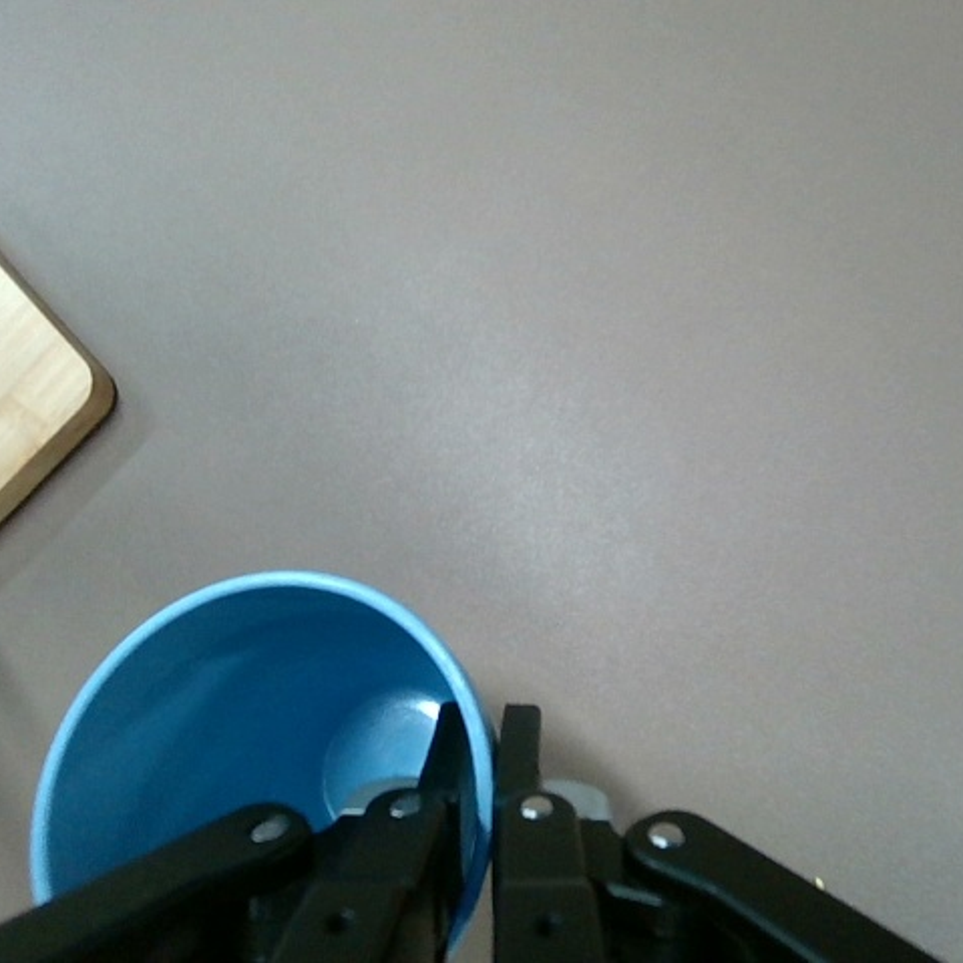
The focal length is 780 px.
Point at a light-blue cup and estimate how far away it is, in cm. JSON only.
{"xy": [212, 742], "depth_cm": 17.1}
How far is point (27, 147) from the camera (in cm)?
32.7
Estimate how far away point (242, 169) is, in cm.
30.6
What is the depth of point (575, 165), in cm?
28.2
